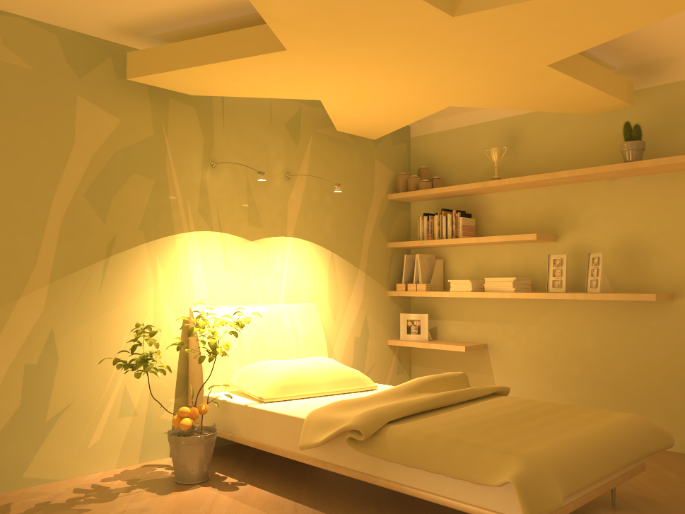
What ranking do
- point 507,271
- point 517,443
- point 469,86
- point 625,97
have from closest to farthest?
point 517,443
point 469,86
point 625,97
point 507,271

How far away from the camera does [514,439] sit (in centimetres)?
245

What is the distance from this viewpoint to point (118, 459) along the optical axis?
3.51m

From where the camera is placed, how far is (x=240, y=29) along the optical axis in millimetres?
3139

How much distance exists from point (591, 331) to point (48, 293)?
11.1 ft

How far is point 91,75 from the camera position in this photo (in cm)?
346

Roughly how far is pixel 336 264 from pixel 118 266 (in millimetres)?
1725

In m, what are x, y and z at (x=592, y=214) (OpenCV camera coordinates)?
(1.70, -0.29, 4.27)

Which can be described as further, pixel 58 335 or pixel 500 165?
pixel 500 165

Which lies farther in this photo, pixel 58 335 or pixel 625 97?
pixel 625 97

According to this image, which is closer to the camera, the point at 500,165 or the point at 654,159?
the point at 654,159

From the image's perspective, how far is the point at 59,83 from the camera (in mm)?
3342

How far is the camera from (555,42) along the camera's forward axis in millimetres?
2909

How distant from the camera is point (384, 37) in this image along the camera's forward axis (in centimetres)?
286

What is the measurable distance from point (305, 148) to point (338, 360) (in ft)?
5.26

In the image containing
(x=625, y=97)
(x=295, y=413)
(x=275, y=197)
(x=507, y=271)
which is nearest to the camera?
(x=295, y=413)

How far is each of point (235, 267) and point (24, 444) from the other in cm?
157

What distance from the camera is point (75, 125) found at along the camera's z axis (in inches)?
134

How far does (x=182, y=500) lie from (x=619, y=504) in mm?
2058

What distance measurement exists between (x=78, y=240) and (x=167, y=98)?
102 centimetres

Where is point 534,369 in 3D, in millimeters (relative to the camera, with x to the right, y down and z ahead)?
(1394, 815, 4537)

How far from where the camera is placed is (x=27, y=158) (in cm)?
322

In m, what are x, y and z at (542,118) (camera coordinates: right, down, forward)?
(1.45, -1.01, 4.56)
